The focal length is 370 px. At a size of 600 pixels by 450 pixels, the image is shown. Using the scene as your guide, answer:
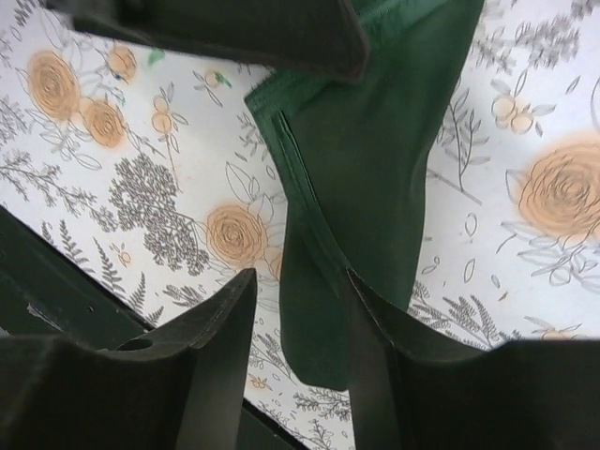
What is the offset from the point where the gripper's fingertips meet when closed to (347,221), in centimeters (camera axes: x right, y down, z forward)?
(2.2, -2.2, 1.4)

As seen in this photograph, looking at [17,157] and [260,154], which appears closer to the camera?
[260,154]

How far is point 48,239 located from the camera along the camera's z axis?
27.5 centimetres

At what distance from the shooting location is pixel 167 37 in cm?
9.4

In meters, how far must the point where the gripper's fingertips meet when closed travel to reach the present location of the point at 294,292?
0.037

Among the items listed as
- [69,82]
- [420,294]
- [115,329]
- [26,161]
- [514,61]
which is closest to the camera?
[514,61]

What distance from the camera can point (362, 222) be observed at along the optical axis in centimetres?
16.2

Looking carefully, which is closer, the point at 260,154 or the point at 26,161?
the point at 260,154

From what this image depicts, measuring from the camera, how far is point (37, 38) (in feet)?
0.712

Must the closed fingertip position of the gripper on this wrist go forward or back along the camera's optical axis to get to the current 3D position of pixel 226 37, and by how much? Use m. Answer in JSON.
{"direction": "back", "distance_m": 0.045}

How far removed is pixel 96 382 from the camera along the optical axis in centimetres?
4.0

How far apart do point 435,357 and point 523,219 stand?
0.445 feet

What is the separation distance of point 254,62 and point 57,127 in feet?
0.628

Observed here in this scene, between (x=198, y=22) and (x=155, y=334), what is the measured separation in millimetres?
82

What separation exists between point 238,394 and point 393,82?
12.4cm

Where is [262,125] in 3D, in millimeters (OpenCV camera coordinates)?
(-17, -48, 170)

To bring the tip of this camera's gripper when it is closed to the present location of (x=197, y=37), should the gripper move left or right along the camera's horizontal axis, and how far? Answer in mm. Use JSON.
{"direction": "left", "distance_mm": 27}

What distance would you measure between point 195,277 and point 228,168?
0.264 feet

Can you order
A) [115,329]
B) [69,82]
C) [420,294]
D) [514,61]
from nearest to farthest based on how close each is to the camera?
1. [514,61]
2. [420,294]
3. [69,82]
4. [115,329]

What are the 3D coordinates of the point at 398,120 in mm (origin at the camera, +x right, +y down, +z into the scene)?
(39, -44, 147)

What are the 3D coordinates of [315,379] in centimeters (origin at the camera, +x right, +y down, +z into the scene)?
(0.8, 7.9, 19.4)

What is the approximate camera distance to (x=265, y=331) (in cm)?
24.0

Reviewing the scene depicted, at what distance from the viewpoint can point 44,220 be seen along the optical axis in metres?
0.270

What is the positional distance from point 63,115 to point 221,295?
198 millimetres

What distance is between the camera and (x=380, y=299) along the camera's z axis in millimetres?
107

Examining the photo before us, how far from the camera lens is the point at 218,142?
204 mm
